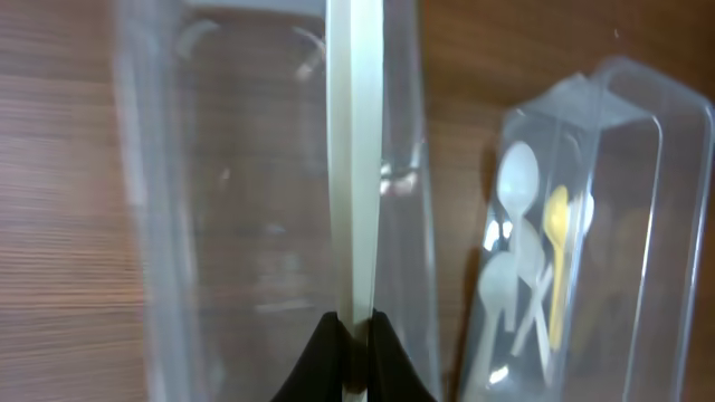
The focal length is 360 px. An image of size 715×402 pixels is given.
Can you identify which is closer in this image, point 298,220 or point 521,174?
point 298,220

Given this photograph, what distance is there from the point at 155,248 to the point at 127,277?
2.4cm

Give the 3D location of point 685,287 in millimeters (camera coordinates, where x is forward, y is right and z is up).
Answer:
(430, 393, -102)

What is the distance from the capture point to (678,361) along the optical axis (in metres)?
0.42

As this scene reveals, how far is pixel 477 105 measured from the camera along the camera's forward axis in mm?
318

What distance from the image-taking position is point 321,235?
26.7 cm

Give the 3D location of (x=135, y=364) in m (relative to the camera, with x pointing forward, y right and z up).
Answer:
(0.227, -0.140, -0.103)

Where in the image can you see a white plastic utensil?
(354, 168)

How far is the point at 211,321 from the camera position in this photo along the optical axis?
0.24 meters

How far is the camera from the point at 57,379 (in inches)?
8.36

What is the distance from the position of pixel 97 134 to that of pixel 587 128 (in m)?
0.41

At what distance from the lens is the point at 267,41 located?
25.1cm

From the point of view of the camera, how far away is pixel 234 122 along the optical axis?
0.24 m

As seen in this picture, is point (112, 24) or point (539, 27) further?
point (539, 27)

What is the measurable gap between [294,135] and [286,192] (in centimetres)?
4.1

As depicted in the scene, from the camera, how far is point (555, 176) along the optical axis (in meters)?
0.35

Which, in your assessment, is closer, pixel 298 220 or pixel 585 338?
pixel 298 220

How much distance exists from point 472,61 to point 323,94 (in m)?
0.14
